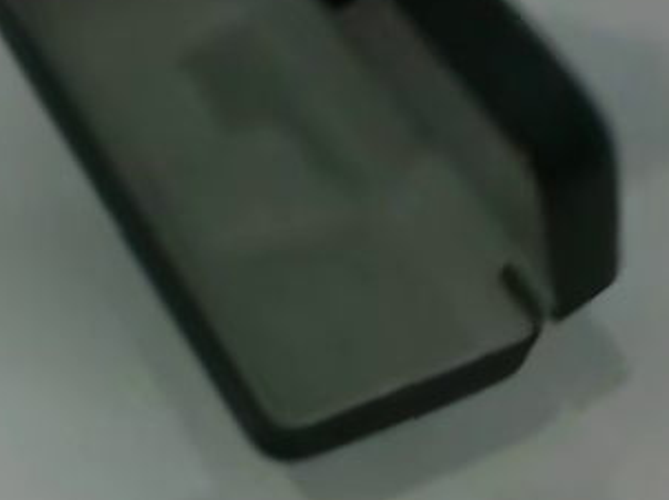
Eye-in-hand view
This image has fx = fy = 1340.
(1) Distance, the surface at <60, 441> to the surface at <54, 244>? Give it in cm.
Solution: About 6.0 cm
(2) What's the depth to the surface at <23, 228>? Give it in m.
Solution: About 0.380 m
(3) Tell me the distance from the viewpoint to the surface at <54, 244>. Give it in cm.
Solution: About 37.9 cm
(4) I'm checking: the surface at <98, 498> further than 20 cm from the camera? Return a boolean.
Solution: True
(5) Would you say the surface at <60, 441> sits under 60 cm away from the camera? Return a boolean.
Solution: True
